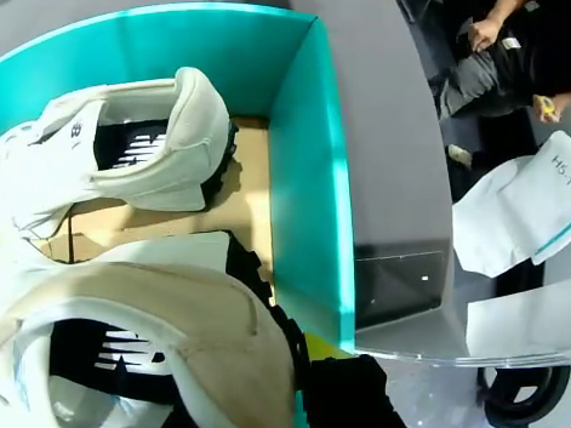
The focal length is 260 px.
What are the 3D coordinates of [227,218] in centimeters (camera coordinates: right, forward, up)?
(-5.5, 23.7, -0.4)

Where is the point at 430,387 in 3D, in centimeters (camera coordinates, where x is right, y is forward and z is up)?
(94.9, 118.0, -110.2)

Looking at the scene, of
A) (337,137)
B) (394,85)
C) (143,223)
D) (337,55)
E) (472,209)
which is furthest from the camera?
(472,209)

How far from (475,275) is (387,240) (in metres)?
1.656

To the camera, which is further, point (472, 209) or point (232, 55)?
point (472, 209)

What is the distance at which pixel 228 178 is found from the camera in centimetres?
24.2

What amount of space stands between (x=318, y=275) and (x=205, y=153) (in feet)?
0.334

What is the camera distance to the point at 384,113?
0.319 meters

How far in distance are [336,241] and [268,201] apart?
0.445 feet

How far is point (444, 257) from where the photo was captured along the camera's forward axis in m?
0.325

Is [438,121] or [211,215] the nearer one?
[211,215]

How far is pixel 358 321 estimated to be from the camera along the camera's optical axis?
274 millimetres

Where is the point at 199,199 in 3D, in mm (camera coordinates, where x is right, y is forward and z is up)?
(-73, 209, 13)

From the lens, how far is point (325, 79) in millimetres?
131

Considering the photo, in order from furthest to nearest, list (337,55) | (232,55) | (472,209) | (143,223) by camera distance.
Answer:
(472,209)
(337,55)
(143,223)
(232,55)

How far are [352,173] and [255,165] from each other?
115 mm

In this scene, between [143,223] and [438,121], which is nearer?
[143,223]

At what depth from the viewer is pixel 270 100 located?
225 mm

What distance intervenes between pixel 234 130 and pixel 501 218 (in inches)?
42.28

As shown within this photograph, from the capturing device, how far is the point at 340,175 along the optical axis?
0.126m

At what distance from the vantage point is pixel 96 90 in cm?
12.6

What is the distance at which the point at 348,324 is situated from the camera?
119mm

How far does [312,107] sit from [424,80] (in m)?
0.354
